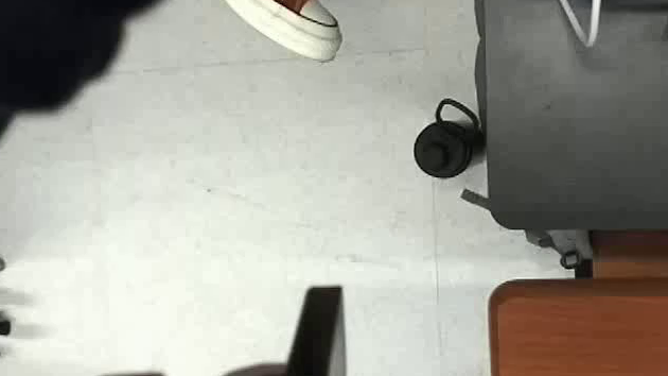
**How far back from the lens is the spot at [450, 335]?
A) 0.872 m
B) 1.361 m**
B

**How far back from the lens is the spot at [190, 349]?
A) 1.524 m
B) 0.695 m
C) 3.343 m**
A

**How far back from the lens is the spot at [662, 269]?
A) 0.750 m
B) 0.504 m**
B

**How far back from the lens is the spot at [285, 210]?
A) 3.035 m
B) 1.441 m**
B

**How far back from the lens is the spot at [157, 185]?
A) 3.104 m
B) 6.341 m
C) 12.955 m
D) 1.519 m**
D

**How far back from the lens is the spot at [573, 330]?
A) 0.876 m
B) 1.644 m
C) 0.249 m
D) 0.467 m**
D

